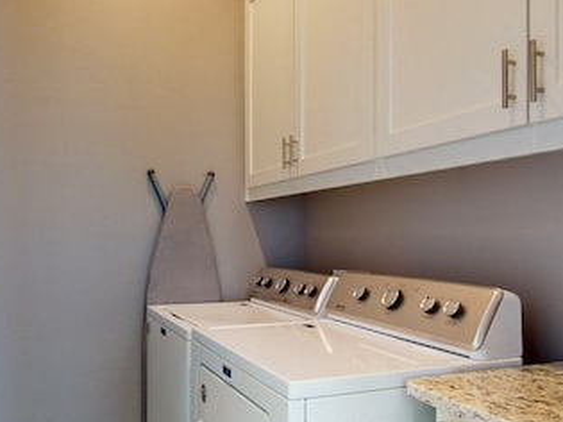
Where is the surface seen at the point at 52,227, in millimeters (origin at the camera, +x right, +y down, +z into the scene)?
(-999, 74, 2291)

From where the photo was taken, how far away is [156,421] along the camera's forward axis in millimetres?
2130

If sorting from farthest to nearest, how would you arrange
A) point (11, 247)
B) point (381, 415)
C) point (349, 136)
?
point (11, 247)
point (349, 136)
point (381, 415)

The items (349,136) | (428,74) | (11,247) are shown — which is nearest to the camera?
(428,74)

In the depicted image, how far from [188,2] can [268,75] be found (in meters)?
0.62

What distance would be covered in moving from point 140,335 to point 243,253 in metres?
0.63

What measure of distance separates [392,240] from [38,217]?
1477 mm

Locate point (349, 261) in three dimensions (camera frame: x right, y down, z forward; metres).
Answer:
(0.29, 0.22, 2.39)

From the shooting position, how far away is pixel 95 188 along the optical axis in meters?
2.38

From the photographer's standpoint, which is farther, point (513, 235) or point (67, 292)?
point (67, 292)

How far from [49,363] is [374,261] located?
4.77 ft

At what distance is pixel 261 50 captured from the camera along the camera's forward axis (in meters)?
2.41

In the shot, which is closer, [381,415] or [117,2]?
[381,415]

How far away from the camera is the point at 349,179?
1809 mm

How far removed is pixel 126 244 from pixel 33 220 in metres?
0.41

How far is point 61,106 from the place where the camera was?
2339 millimetres

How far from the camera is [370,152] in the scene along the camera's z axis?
1.67m

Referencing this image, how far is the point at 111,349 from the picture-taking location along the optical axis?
93.5 inches

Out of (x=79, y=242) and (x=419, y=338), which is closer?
(x=419, y=338)

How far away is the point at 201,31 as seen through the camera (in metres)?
2.61

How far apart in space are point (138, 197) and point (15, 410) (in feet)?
3.46

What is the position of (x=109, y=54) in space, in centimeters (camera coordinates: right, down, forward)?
(-78, -70, 244)

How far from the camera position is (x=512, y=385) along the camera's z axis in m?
1.15
